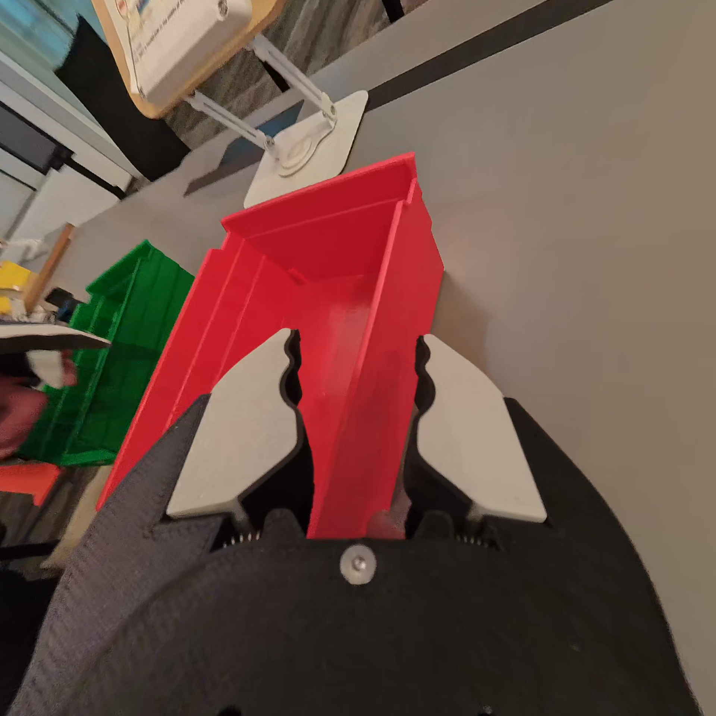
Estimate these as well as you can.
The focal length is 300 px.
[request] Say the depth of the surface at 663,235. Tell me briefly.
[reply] It's roughly 184 mm from the lens.
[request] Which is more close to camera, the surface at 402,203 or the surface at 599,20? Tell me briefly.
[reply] The surface at 402,203 is closer to the camera.
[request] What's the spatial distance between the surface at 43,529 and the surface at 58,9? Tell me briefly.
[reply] I'd say 5931 mm.
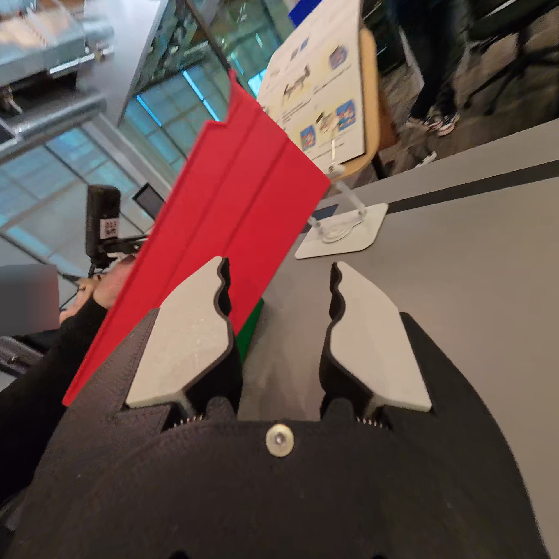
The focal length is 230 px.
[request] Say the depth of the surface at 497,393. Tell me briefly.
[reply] It's roughly 229 mm from the lens.
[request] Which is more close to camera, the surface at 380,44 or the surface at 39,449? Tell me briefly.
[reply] The surface at 39,449 is closer to the camera.
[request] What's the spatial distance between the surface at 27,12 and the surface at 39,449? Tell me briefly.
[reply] I'd say 4285 mm.
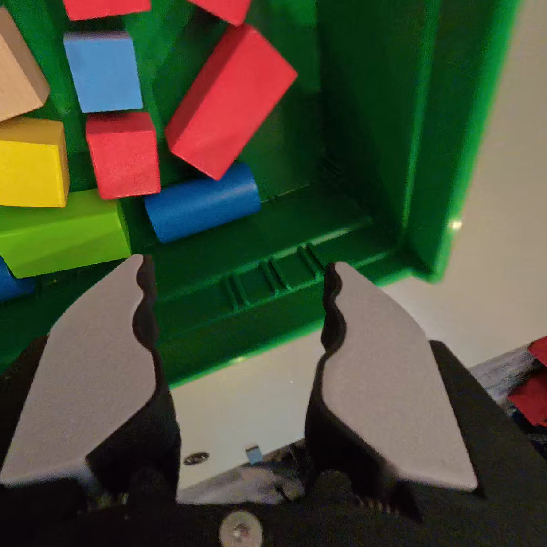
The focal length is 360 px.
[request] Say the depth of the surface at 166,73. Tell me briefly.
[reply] It's roughly 171 mm from the lens.
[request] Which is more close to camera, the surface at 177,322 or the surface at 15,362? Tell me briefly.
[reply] The surface at 15,362 is closer to the camera.
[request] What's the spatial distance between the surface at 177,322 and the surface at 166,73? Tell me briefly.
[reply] I'd say 122 mm.
